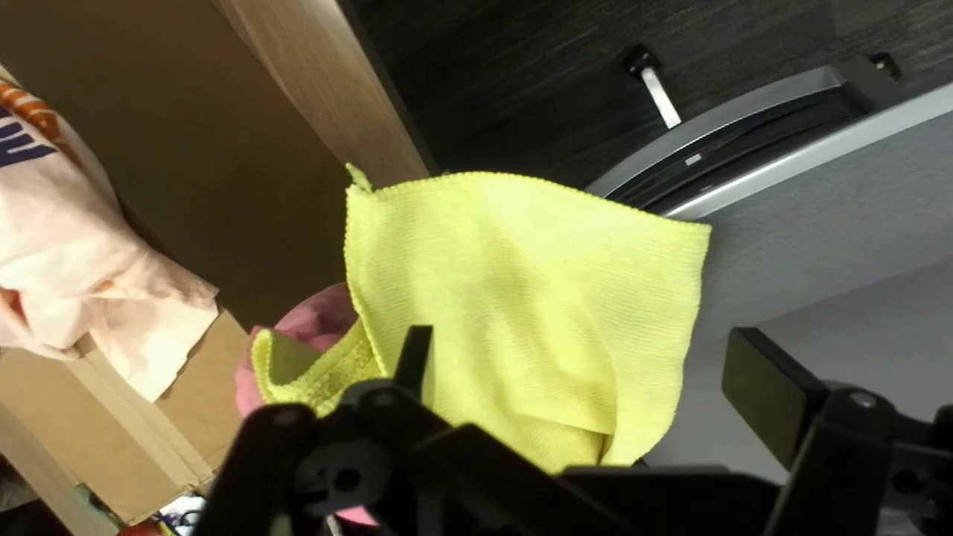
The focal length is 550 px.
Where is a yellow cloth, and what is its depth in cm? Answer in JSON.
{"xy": [547, 276], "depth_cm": 22.3}
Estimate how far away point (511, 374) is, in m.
0.234
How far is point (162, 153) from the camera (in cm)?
44.7
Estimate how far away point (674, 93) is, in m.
1.146
